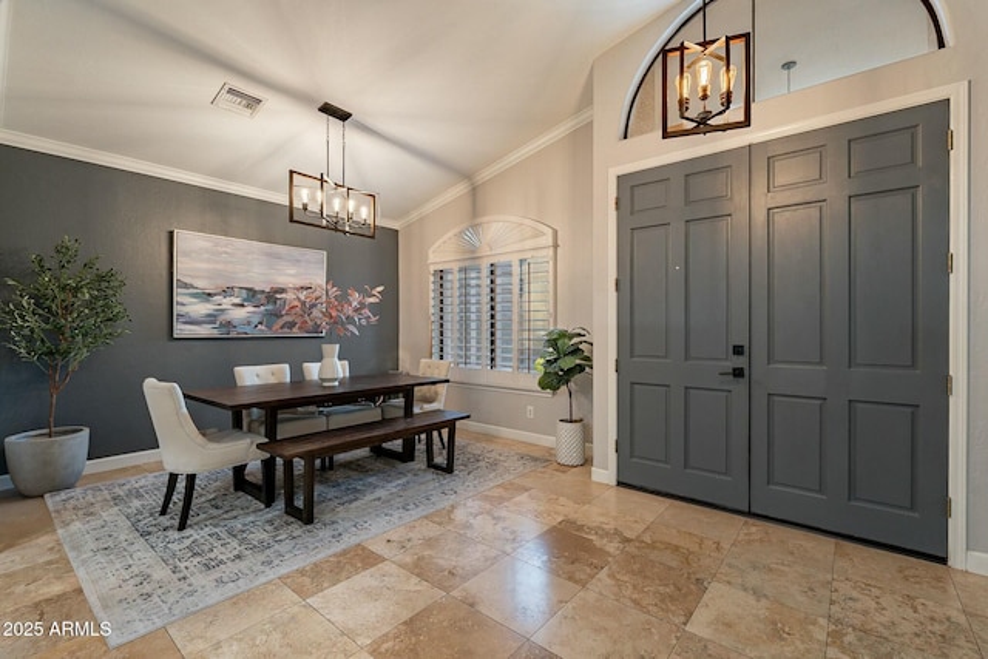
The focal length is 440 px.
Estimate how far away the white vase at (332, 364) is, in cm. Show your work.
Endpoints: (329, 343), (331, 385)
Real size ≈ 36.6 cm
Apparent size = sqrt((331 - 329)^2 + (385 - 343)^2) = 42 px
Depth = focal length * real size / apparent size = 440 * 36.6 / 42 = 383.4 cm
